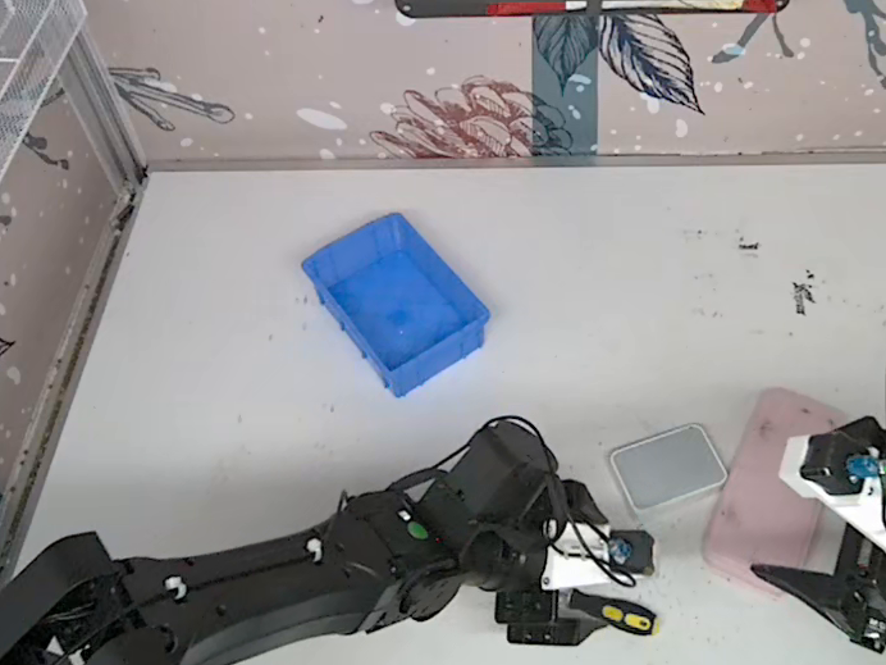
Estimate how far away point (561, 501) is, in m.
0.764
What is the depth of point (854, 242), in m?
1.149
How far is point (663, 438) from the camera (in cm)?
95.3
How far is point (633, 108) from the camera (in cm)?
122.8
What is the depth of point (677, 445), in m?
0.950
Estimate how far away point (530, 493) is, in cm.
67.8
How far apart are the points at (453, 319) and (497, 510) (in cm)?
41.5
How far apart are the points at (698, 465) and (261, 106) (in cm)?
70.8
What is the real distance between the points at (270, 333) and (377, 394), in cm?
15.2
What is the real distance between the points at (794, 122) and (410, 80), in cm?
50.8
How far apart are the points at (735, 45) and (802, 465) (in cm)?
69.4
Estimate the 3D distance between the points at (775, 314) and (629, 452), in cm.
26.2
